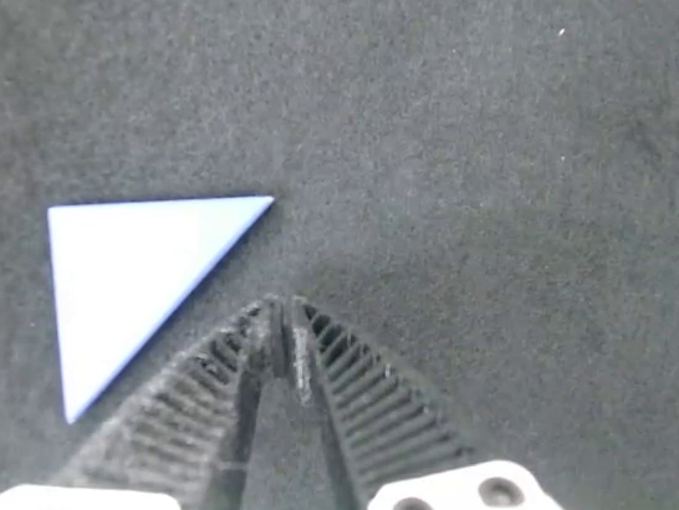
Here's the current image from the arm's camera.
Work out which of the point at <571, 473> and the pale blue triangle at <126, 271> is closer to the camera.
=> pale blue triangle at <126, 271>
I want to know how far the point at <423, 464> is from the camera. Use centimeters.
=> 8.3
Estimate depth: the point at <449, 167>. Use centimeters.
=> 14.3
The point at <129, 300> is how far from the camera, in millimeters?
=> 128
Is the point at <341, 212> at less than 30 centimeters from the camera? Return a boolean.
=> true
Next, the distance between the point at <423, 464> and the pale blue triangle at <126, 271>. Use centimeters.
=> 8.0
